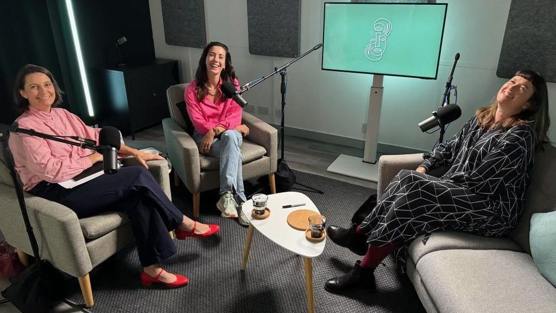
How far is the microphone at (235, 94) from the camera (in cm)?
219.5
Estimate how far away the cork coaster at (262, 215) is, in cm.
181.9
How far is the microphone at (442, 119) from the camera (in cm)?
204.1
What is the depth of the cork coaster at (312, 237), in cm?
165.9
